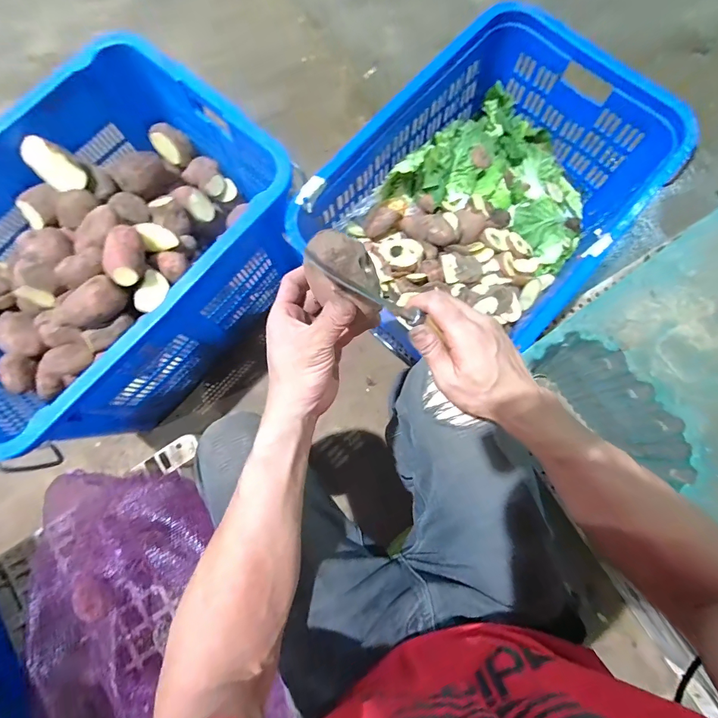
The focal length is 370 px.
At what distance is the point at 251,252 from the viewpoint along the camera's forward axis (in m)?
0.724

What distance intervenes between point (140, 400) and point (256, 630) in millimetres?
580

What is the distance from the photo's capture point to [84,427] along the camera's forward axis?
68.1 cm

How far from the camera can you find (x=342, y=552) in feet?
1.416

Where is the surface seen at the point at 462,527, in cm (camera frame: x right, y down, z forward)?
(12.5, 20.1, 42.7)

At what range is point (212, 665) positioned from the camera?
0.942 ft

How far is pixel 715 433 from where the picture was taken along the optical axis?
43.1 cm

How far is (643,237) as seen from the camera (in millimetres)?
900

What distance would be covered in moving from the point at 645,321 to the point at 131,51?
0.961 metres

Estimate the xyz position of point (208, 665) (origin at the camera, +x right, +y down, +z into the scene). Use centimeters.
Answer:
(-11.5, 23.6, 28.6)

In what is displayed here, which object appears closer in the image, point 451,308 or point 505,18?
point 451,308

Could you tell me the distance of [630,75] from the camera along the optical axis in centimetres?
65.5

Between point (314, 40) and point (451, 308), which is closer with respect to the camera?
point (451, 308)

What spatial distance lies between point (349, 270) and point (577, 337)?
1.111 feet

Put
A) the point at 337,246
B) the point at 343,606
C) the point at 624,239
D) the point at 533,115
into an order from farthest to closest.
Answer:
1. the point at 624,239
2. the point at 533,115
3. the point at 343,606
4. the point at 337,246

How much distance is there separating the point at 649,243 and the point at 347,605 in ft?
3.538

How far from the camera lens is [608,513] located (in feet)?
1.008

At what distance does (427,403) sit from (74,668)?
731 millimetres

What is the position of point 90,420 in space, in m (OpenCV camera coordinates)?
(-0.479, 0.111, 0.682)

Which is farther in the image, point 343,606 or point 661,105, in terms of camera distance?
point 661,105

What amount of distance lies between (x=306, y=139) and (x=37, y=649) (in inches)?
52.97

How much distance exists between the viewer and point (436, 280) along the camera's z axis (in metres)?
0.701

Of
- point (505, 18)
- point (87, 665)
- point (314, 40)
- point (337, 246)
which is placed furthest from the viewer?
point (314, 40)
